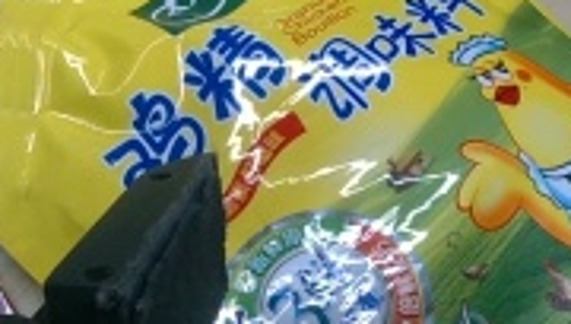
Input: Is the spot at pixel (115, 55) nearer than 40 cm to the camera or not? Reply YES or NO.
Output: YES
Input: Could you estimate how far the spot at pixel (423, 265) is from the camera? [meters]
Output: 0.141 m
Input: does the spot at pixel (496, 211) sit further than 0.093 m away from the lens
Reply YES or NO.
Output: YES
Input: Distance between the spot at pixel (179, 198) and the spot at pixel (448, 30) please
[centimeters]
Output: 11.2 cm
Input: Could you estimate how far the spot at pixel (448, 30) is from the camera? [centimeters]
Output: 17.6 cm
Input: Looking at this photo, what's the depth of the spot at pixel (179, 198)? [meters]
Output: 0.087 m
